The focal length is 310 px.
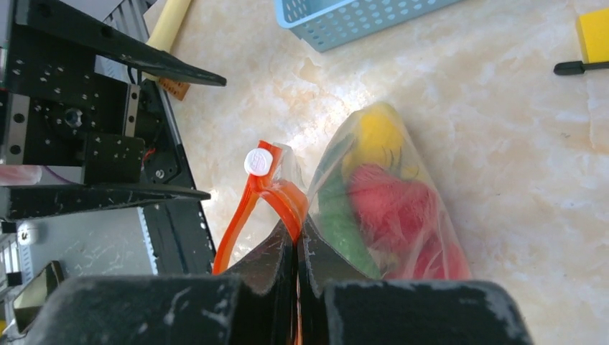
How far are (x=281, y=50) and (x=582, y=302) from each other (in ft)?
1.46

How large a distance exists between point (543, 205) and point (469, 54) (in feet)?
0.58

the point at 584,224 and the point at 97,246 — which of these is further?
the point at 97,246

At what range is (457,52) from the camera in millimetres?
347

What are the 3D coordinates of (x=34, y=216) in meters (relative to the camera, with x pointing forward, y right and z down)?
(0.191, -0.169, 0.026)

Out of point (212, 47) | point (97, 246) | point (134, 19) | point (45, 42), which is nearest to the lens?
point (45, 42)

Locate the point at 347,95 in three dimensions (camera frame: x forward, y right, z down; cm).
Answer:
(39.8, 5.4, -10.1)

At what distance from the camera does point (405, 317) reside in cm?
3.1

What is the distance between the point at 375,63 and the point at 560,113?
0.20 m

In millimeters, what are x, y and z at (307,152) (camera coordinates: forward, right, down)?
(414, 3, -30)

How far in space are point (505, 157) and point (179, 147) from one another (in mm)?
459

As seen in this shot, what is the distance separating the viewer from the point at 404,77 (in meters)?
0.37

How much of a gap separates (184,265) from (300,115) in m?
0.29

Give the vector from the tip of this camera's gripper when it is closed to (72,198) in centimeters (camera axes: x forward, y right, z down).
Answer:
(5.6, -15.1, -0.4)

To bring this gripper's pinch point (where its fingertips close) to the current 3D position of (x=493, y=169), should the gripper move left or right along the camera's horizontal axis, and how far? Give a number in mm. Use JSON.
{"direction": "right", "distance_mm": 199}

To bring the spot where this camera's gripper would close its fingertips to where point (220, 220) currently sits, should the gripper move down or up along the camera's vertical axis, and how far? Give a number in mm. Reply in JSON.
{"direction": "down", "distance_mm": 48}

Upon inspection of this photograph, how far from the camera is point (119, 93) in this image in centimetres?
25.8

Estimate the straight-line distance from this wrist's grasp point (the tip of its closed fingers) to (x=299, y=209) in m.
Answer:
0.02

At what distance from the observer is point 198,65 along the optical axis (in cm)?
51.9

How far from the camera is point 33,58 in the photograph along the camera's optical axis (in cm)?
19.0

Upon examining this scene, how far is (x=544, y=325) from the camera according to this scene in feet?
0.94

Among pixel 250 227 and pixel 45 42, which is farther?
pixel 250 227

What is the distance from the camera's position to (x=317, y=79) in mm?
419

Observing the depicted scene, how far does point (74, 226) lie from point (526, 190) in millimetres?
747

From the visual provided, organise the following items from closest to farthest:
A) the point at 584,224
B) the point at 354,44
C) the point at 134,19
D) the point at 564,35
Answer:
the point at 584,224, the point at 564,35, the point at 354,44, the point at 134,19

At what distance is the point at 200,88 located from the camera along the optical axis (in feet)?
1.68

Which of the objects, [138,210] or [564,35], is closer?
[564,35]
